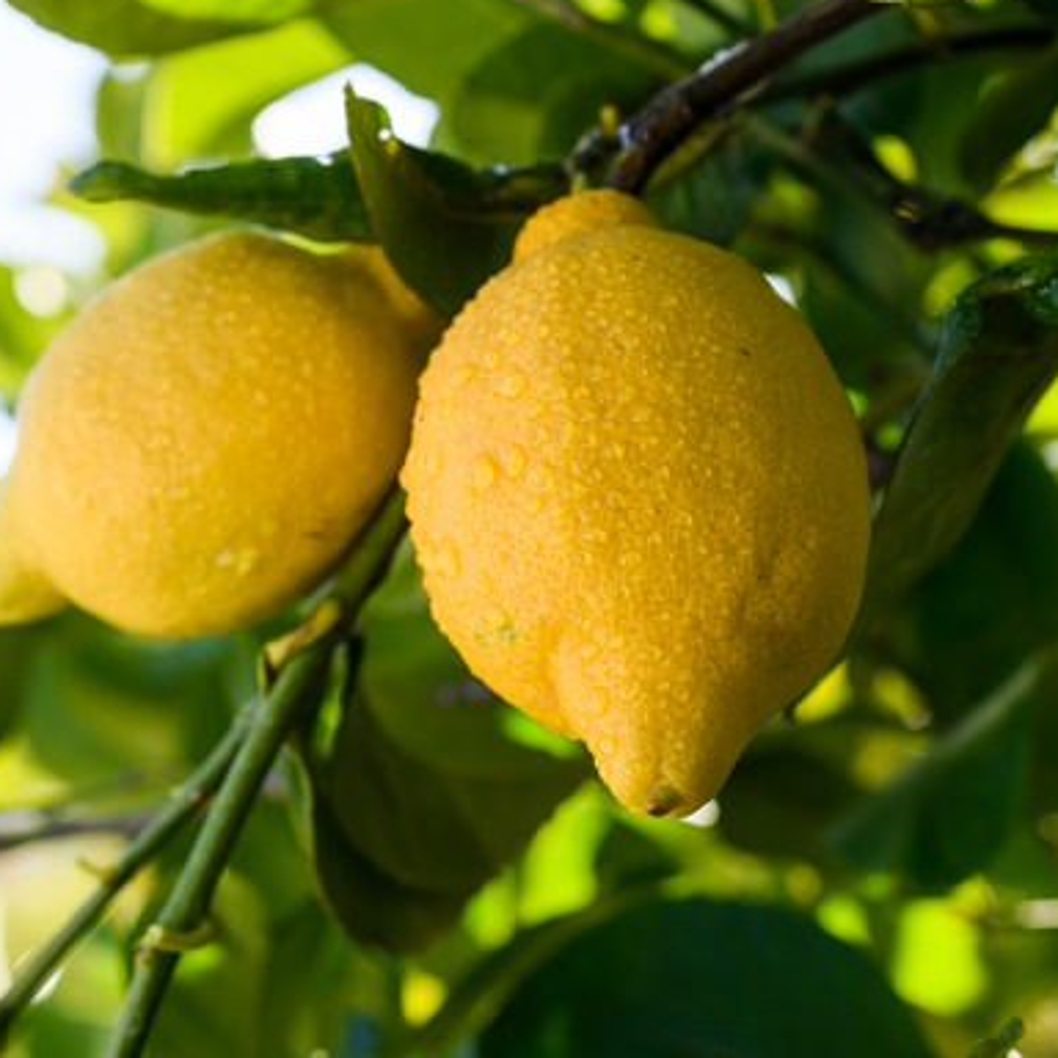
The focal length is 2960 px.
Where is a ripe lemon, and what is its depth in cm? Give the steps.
Position in the image: (640, 497)
Edge pixels: (585, 194), (695, 805)
Size in pixels = sqrt((695 - 585)^2 + (805 - 194)^2) = 621 px
Physical size ≈ 8.6 cm
Depth = focal length * physical size / size in pixels = 2960 * 8.6 / 621 = 41.0 cm
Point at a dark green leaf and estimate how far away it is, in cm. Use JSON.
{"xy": [1020, 618], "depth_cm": 64.5}
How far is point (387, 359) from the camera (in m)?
0.470
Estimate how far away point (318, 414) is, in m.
0.462
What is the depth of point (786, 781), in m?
0.672
